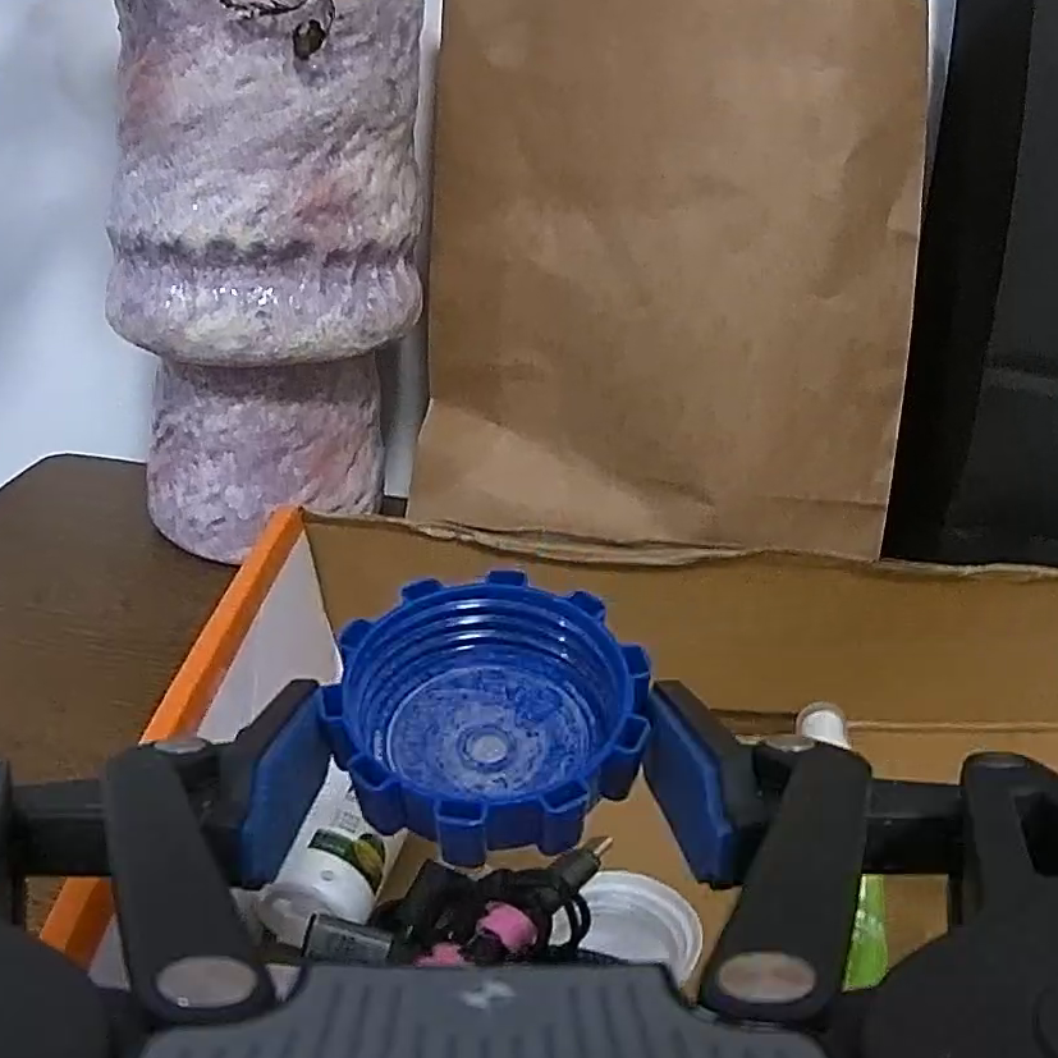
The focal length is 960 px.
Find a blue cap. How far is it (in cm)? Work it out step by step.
Pixel: (484, 713)
Edges: (326, 738), (646, 698)
Apparent size = sqrt((646 - 326)**2 + (738 - 698)**2) = 322 px
Real size ~ 4.9 cm
Depth = focal length * real size / apparent size = 960 * 4.9 / 322 = 14.6 cm
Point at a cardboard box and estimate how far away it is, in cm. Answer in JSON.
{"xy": [939, 662], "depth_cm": 30.9}
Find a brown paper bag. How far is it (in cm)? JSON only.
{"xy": [676, 159], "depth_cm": 36.2}
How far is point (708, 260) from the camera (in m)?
0.367
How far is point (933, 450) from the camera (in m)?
0.363
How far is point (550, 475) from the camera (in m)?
0.410
